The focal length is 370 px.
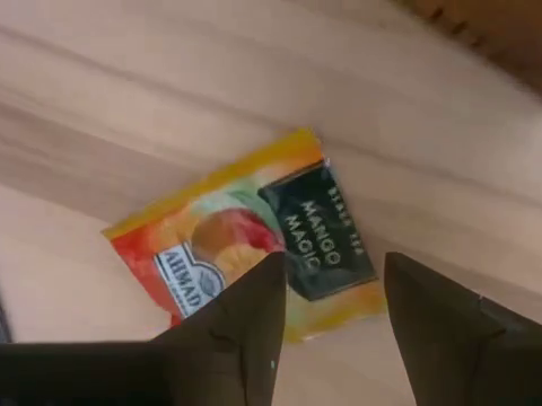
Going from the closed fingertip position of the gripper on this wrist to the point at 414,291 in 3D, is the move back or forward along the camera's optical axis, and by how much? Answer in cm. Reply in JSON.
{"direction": "back", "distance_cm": 2.6}

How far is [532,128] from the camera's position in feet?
0.349

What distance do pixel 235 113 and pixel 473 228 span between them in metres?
0.087

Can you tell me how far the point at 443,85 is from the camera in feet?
0.357

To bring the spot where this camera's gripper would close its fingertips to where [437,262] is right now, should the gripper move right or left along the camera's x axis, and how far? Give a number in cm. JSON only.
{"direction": "right", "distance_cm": 3.6}

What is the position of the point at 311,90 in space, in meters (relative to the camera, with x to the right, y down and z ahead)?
(0.013, -0.036, 0.116)

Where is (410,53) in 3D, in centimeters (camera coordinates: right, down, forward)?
(4.3, -4.6, 10.9)

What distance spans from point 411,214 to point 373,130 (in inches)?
1.20

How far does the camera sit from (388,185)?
0.116 metres

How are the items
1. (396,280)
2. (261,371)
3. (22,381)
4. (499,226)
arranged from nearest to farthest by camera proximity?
(22,381)
(261,371)
(396,280)
(499,226)

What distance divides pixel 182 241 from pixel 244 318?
6.6 centimetres

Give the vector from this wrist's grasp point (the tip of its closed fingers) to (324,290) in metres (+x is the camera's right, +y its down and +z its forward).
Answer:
(-0.002, 0.011, 0.016)

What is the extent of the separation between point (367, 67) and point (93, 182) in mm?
100

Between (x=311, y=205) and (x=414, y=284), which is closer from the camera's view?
(x=414, y=284)

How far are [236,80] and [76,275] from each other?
0.301 ft

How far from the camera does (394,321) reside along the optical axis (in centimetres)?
9.5

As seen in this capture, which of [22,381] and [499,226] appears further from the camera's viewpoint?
[499,226]

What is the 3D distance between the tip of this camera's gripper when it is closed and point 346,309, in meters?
0.025

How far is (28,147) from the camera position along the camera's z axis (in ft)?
0.440

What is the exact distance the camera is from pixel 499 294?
4.58 inches

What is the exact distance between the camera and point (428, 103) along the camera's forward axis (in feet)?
0.362

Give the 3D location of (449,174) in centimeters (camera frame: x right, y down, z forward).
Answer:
(5.8, -0.9, 11.3)

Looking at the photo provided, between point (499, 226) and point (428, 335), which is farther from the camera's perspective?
point (499, 226)

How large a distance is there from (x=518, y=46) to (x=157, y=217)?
0.386 feet

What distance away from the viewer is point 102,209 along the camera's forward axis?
134 mm

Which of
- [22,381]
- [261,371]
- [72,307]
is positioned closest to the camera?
[22,381]

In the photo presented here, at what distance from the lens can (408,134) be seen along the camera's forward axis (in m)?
0.113
